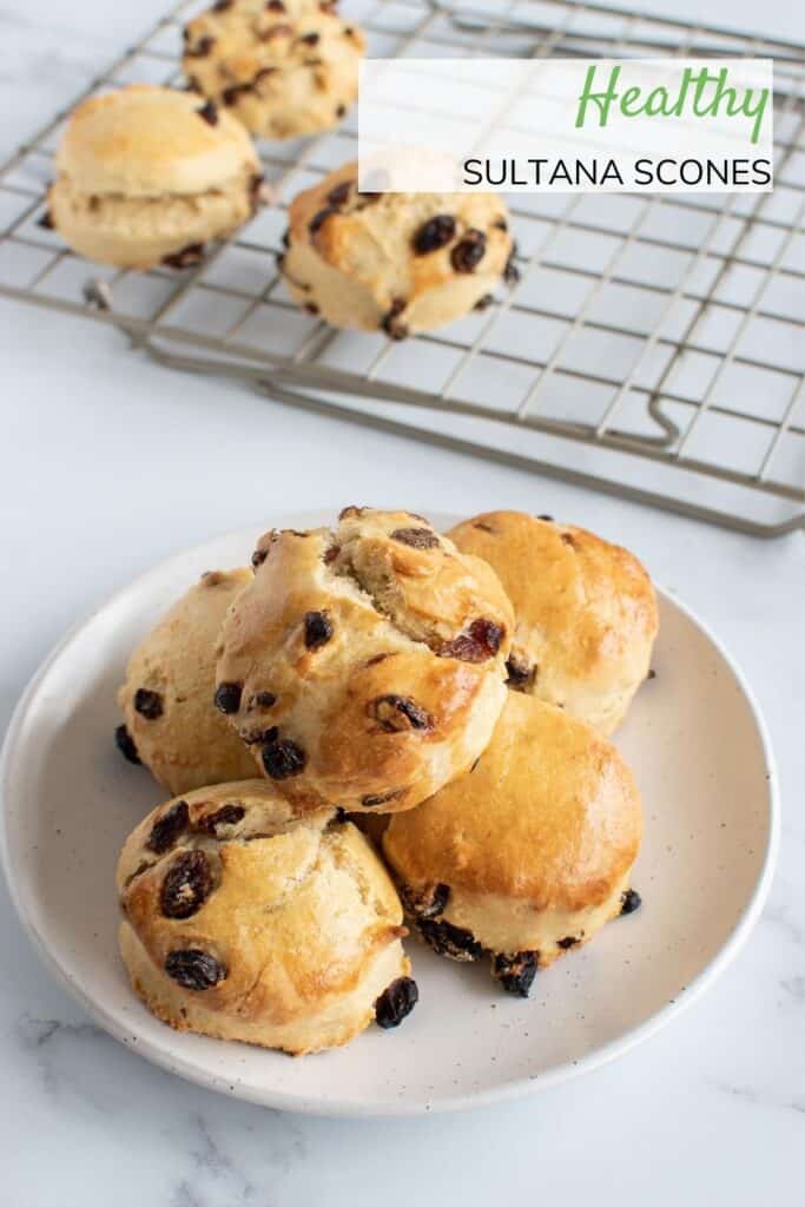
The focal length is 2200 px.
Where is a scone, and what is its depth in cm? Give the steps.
Pixel: (365, 661)
Endpoints: (308, 802), (419, 516)
Size in pixels = √((419 − 308)² + (802 − 516)²) = 307 px
Real size ≈ 6.7 cm
Depth = focal length × real size / size in pixels = 2200 × 6.7 / 307 = 48.0 cm
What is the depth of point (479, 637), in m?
0.489
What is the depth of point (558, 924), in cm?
48.9
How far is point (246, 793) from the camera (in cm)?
48.8
